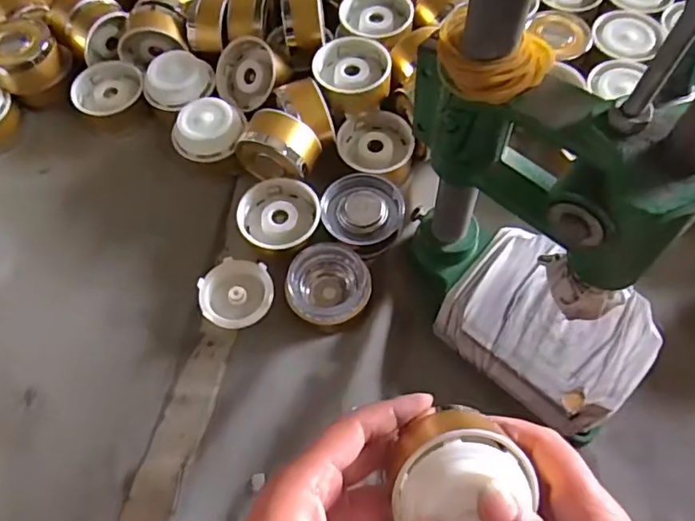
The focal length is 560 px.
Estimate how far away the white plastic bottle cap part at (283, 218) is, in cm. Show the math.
Opposite edges: (235, 214), (321, 214)
Physical size ≈ 7.3 cm
Size in pixels = 321 - 235 = 86 px
Depth = focal length × physical size / size in pixels = 560 × 7.3 / 86 = 47.5 cm
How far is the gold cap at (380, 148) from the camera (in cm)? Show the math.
Opposite edges: (336, 146), (415, 146)
Physical size ≈ 7.0 cm
Size in pixels = 415 - 336 = 79 px
Depth = focal length × physical size / size in pixels = 560 × 7.0 / 79 = 49.6 cm
